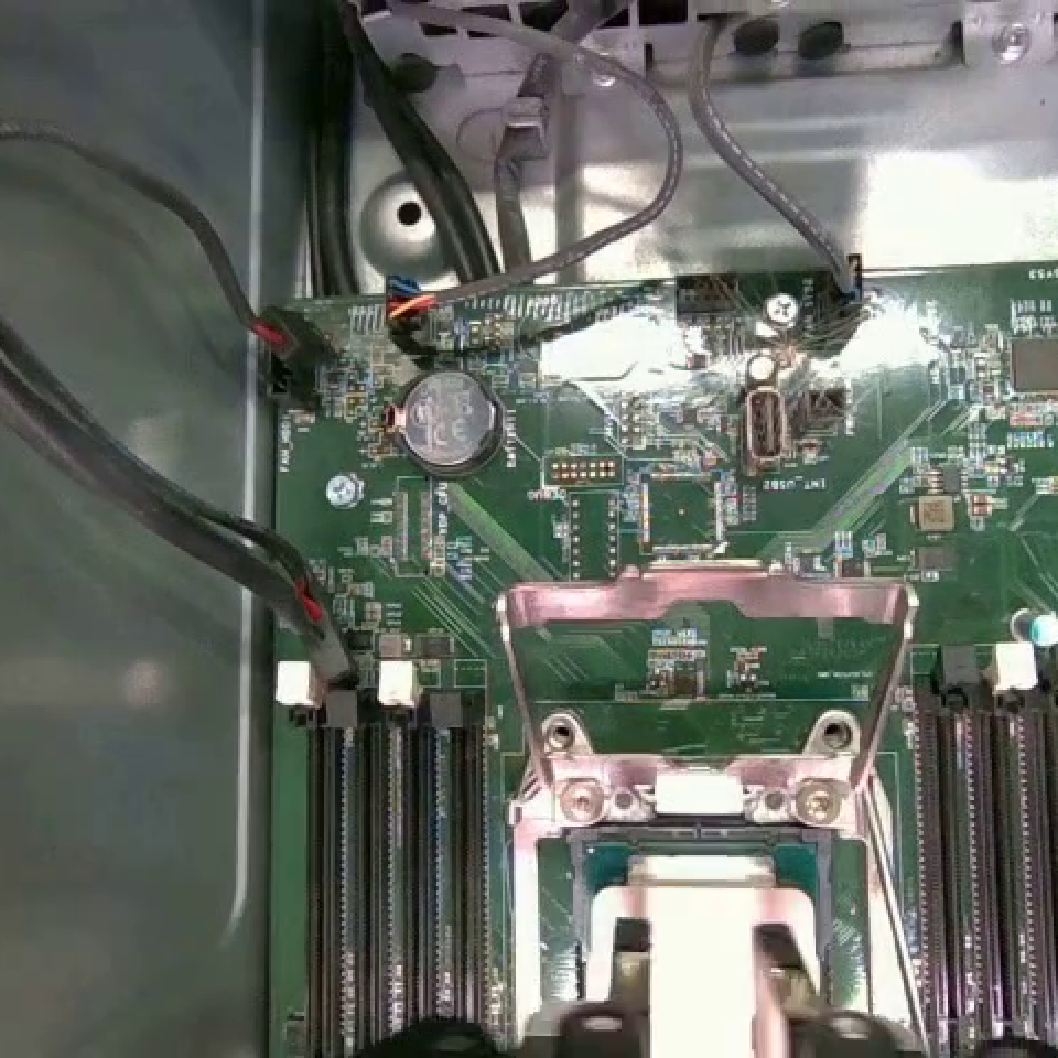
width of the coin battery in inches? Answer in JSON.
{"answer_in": 0.9}
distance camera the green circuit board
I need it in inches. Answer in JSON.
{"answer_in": 6.9}
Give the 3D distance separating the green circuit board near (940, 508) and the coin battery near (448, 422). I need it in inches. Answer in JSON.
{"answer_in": 4.0}
